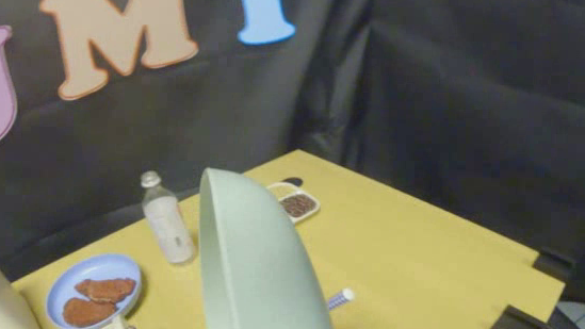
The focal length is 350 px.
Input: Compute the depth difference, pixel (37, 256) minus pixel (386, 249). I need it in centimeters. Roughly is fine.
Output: About 17 cm.
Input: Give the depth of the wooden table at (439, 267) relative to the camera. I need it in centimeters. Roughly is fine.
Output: About 52 cm.
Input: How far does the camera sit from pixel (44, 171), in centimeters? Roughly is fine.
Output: About 72 cm.
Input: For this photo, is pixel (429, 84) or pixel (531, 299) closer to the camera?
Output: Pixel (531, 299).
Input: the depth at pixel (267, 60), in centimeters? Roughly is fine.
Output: About 99 cm.
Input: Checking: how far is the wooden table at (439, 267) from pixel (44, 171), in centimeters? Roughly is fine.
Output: About 92 cm.
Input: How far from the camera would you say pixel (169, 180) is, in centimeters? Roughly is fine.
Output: About 95 cm.
